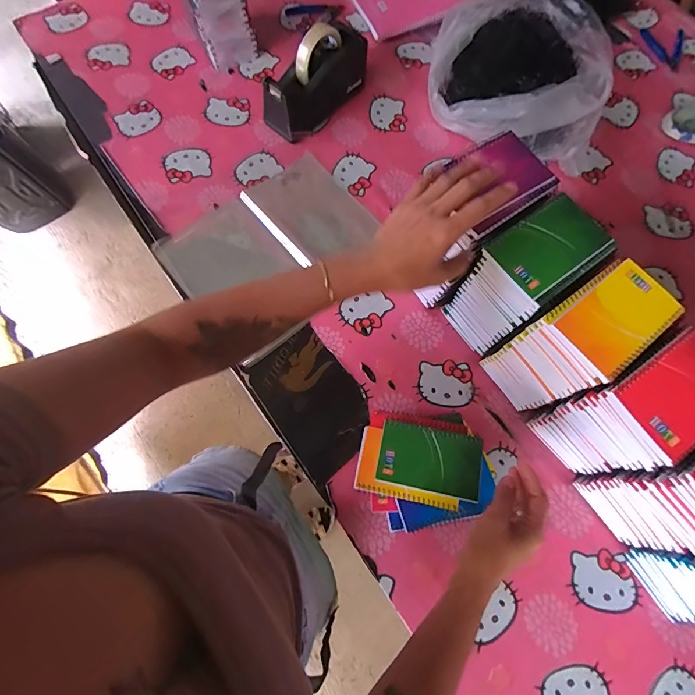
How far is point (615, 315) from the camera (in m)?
0.418
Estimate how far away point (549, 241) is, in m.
0.439
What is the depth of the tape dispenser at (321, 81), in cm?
69.3
